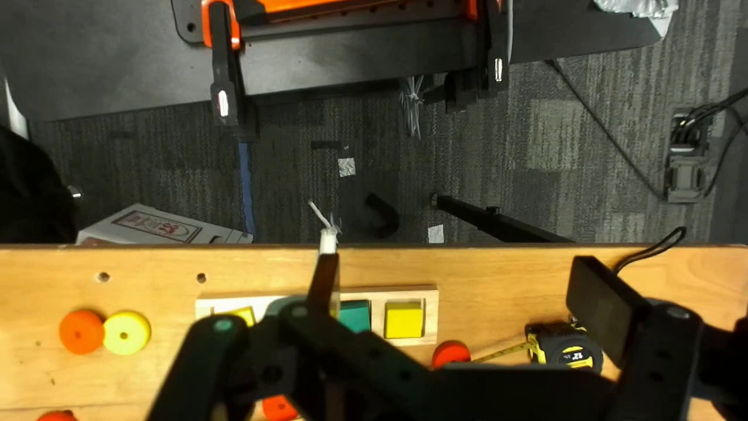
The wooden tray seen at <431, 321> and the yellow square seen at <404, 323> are 27 mm apart.
